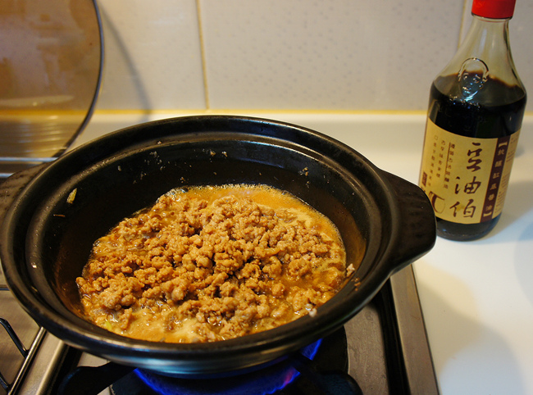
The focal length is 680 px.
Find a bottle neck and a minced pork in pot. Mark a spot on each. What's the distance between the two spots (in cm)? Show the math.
Bottle neck: at (480, 59), depth ≈ 47.3 cm
Minced pork in pot: at (212, 266), depth ≈ 44.7 cm
Gap across the image ≈ 23.2 cm
Depth gap = 47.3 - 44.7 = 2.6 cm
Straight-line distance = √(gap across the image² + depth gap²) = √(23.2² + 2.6²) = 23.3 cm
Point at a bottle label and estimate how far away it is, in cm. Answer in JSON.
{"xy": [466, 174], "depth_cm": 48.1}
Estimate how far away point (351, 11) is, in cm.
55.5
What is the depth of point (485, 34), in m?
0.466
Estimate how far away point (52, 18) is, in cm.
54.3
